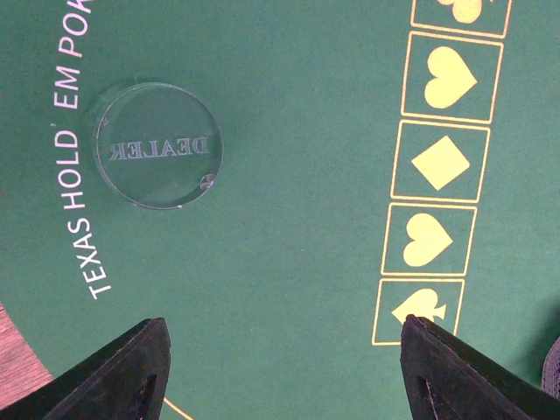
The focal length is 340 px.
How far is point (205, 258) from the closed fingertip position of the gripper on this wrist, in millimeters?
100

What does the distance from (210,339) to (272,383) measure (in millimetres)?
48

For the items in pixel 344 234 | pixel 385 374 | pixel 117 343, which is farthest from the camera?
pixel 385 374

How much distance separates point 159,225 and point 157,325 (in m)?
0.100

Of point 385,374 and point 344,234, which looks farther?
point 385,374

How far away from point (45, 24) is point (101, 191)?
0.079 m

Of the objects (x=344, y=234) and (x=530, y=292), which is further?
(x=530, y=292)

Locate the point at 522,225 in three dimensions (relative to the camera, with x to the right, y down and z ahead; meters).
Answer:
(0.147, 0.008, 0.209)

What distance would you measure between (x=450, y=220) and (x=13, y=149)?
233mm

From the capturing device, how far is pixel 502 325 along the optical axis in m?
0.220

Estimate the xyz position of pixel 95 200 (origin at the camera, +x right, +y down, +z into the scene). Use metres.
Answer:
(-0.094, -0.006, 0.171)

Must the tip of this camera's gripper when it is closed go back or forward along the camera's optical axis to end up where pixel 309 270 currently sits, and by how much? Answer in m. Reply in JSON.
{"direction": "forward", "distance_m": 0.099}

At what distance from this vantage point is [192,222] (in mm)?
180

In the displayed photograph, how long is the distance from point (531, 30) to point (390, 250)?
0.144 metres

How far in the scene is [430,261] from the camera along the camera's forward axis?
0.670ft

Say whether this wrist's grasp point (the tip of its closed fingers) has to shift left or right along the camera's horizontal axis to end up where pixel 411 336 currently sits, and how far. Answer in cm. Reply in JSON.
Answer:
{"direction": "right", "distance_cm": 3.2}

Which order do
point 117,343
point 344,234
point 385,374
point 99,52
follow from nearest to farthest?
1. point 117,343
2. point 99,52
3. point 344,234
4. point 385,374

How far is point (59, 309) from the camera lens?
0.585 ft

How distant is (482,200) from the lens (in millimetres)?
201

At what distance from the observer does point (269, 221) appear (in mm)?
186

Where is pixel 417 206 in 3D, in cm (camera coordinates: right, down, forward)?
(7.7, -0.4, 19.6)

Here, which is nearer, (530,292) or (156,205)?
(156,205)

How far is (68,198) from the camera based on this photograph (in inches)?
6.65

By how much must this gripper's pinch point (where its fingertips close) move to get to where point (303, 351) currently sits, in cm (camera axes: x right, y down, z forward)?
(1.1, 4.8, 10.9)

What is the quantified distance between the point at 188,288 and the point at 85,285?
53 millimetres

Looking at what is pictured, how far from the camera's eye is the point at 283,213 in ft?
0.610

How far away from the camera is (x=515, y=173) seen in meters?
0.201
